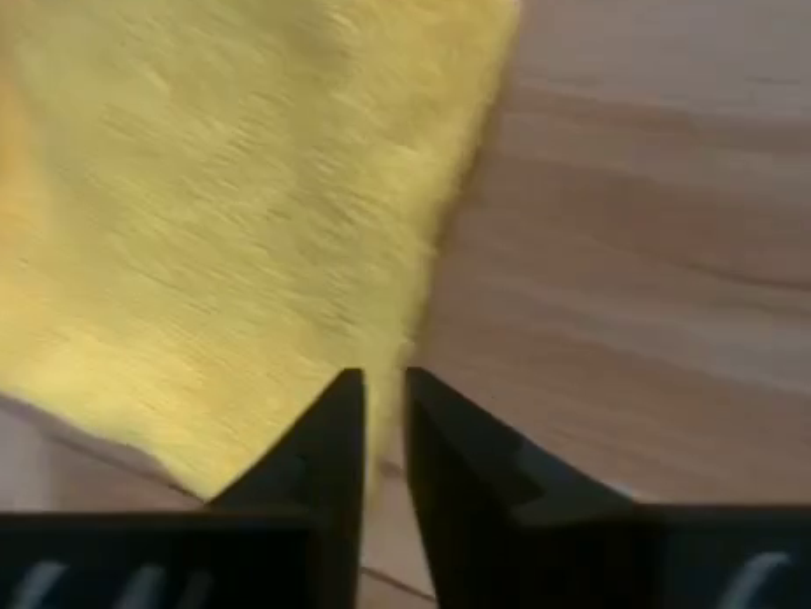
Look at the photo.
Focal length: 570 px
Q: Wrist camera view: which way, up or down, to aim the gripper at the yellow towel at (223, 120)?
A: Up.
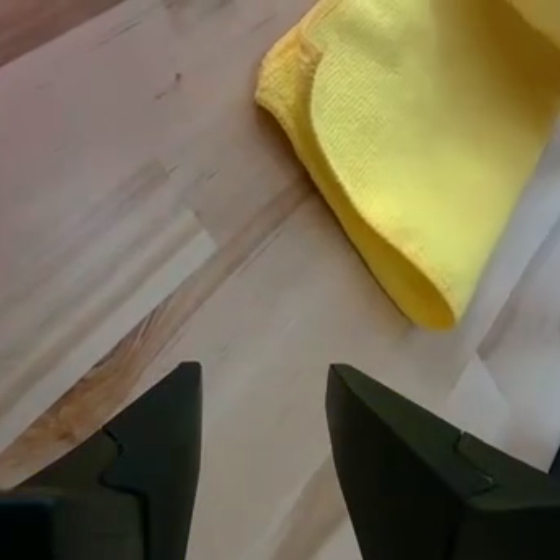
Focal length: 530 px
Q: Wrist camera view: which way, up or down, to aim the gripper at the yellow towel at (412, 84)?
A: Up.
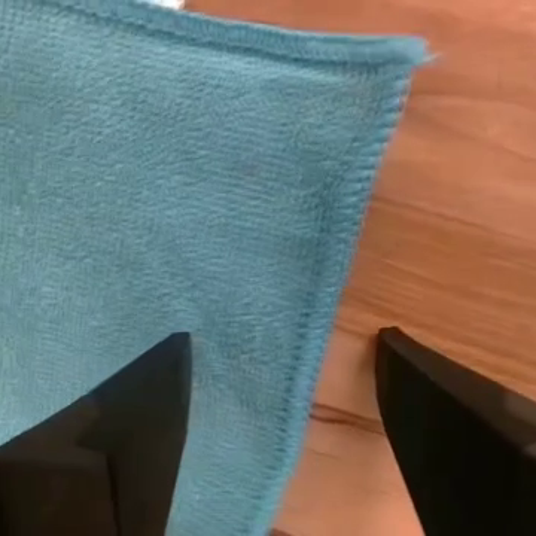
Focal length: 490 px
Q: Wrist camera view: which way, up or down, to aim the gripper at the teal towel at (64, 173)?
A: Up.
